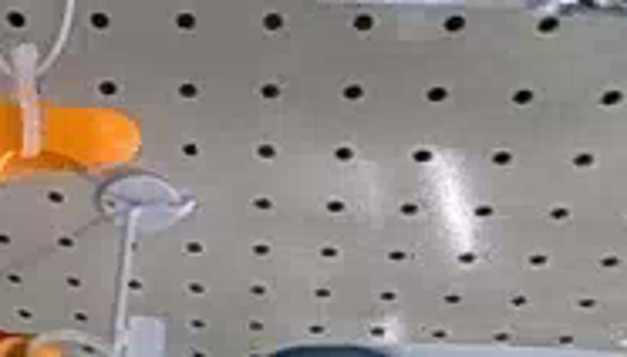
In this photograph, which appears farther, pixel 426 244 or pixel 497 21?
pixel 426 244

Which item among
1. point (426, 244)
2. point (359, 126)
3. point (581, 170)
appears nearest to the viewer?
point (359, 126)

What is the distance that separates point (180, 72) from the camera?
254 mm

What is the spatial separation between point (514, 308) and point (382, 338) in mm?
62

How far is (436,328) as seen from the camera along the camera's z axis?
370 millimetres

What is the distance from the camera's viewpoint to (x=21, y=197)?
29.3 cm

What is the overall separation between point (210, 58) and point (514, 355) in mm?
133

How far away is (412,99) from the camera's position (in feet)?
0.882

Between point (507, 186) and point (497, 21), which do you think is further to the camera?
point (507, 186)

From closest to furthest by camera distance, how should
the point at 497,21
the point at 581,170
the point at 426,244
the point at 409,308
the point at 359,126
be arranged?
the point at 497,21
the point at 359,126
the point at 581,170
the point at 426,244
the point at 409,308

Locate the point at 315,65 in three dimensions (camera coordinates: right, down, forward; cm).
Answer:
(0.0, -3.9, 25.6)

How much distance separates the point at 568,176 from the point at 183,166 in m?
0.146

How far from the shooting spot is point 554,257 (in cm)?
33.5

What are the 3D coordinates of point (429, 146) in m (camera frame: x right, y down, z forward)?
(0.041, -0.012, 0.286)

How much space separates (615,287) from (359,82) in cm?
16.5

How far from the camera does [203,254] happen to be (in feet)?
1.065

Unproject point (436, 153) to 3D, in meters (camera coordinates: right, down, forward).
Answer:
(0.044, -0.010, 0.288)

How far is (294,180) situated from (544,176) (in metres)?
0.093

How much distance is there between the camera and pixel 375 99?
26.8 centimetres

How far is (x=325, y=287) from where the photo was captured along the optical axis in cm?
34.5

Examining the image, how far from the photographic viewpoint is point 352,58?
0.255 meters

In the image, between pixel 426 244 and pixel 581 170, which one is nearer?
pixel 581 170

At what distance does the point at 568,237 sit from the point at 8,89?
23.1 centimetres
